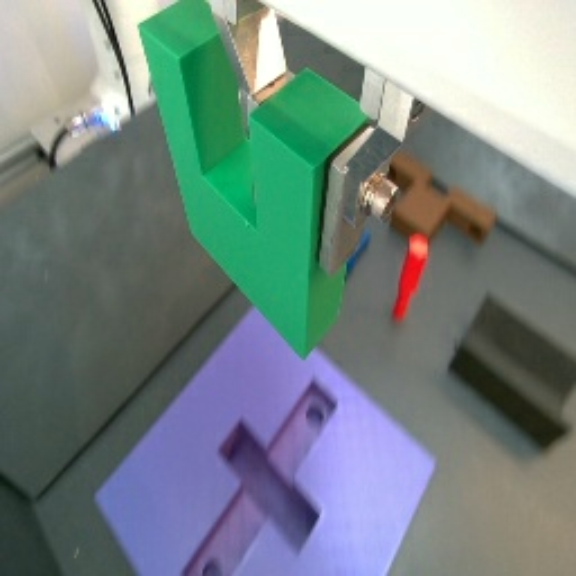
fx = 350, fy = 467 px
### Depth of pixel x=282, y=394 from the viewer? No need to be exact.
~37 centimetres

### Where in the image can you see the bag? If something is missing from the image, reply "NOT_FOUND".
NOT_FOUND

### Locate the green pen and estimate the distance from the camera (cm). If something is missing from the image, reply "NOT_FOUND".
NOT_FOUND

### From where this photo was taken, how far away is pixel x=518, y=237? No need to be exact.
~54 centimetres

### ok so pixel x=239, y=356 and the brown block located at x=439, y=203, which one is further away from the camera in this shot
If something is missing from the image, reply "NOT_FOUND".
The brown block located at x=439, y=203

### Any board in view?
Yes

